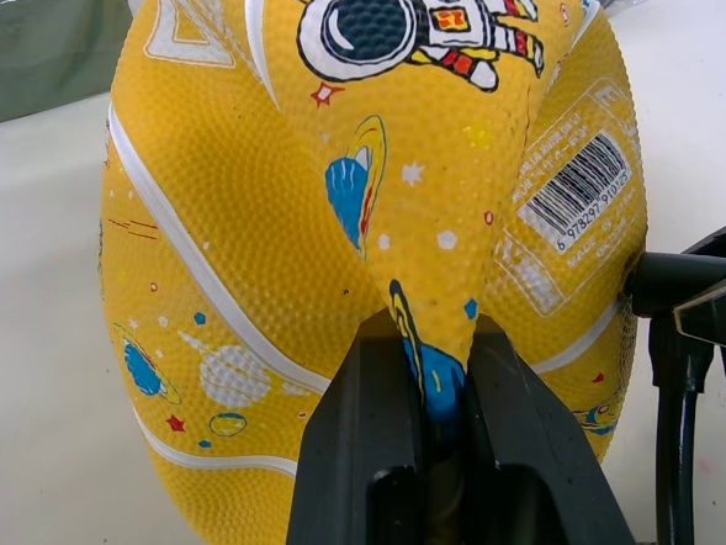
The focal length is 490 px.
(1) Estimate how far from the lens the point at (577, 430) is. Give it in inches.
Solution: 2.4 in.
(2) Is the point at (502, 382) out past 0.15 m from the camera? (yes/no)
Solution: No
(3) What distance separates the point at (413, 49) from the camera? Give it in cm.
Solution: 6.9 cm from the camera.
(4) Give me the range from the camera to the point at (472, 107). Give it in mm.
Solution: 66 mm, roughly.
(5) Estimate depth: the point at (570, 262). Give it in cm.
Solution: It's about 10.8 cm away.
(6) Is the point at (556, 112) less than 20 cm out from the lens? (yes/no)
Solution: Yes
